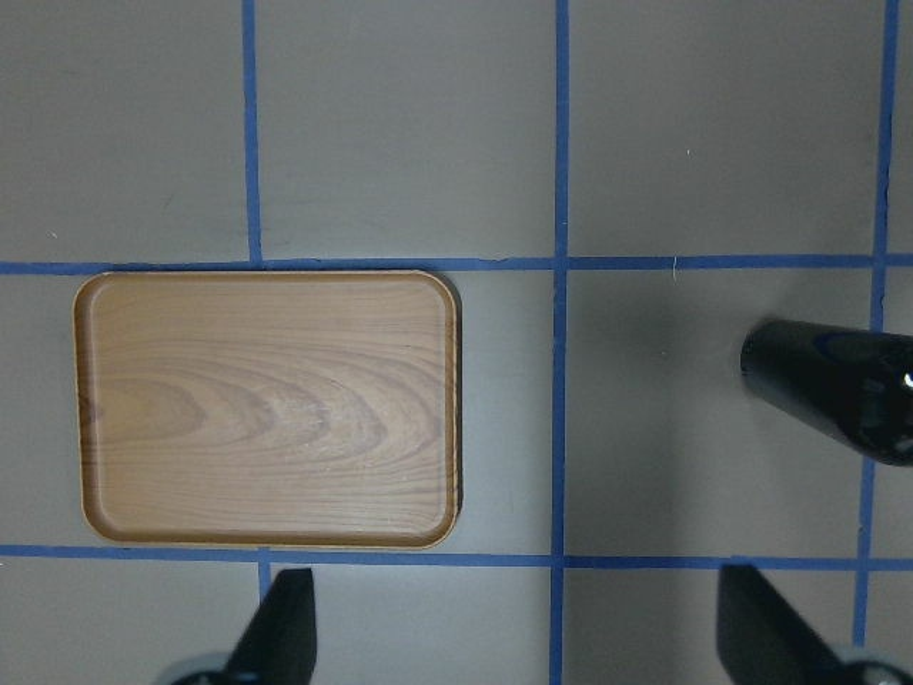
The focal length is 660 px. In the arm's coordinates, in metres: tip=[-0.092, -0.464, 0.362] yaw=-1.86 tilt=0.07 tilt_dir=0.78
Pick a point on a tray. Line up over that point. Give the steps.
Tray: pixel (267, 407)
Where the gripper would land: (503, 383)
Error right in the image ≈ -0.191 m
Error up in the image ≈ -0.019 m
Image right, in the arm's axes = (cos(yaw), sin(yaw)) = (cos(-1.86), sin(-1.86)) = (-0.285, -0.958)
Image up, in the arm's axes = (-sin(yaw), cos(yaw)) = (0.958, -0.285)
Move = error right * image right + error up * image up = -0.191 * (-0.285, -0.958) + (-0.019) * (0.958, -0.285) = (0.036, 0.188) m
Goal = tip + move = (-0.092, -0.464) + (0.036, 0.188) = (-0.056, -0.276) m
Distance to move = sqrt(0.036^2 + 0.188^2) = 0.191 m
Lined up before moving (within 0.02 m)? 0.191 >= 0.02, so no
